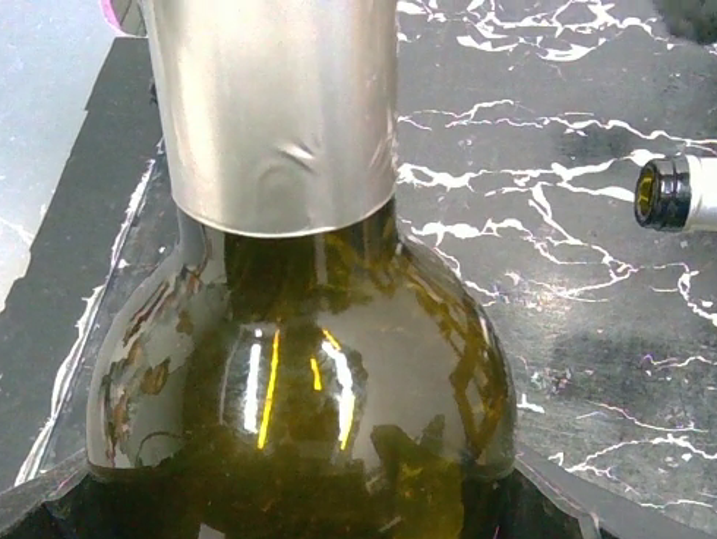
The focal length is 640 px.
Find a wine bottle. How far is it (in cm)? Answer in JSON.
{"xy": [299, 409], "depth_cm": 8.4}
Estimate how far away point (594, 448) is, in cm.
29.2
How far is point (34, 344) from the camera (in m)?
0.347
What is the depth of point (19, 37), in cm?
44.4
